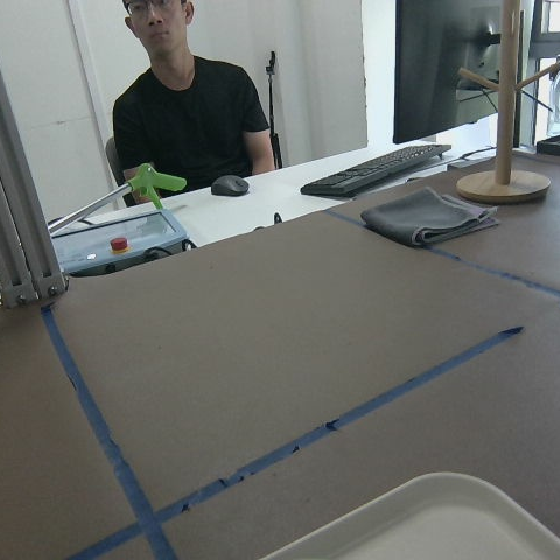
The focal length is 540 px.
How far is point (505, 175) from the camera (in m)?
0.780
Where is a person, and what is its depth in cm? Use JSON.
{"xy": [187, 118], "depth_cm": 167.7}
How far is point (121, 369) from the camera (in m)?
0.460
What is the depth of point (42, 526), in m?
0.312
